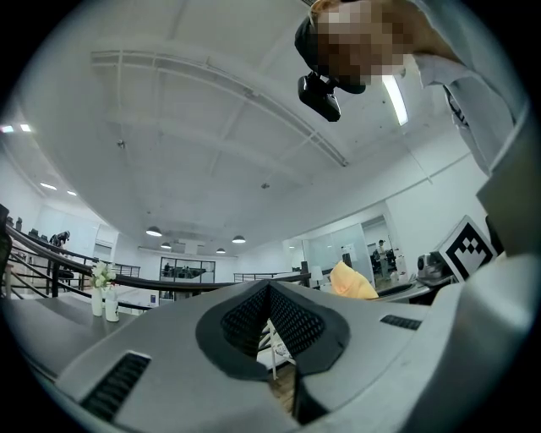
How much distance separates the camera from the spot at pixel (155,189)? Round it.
around 3.1 metres
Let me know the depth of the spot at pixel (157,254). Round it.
around 5.0 metres
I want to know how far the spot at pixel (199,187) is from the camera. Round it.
around 3.5 metres
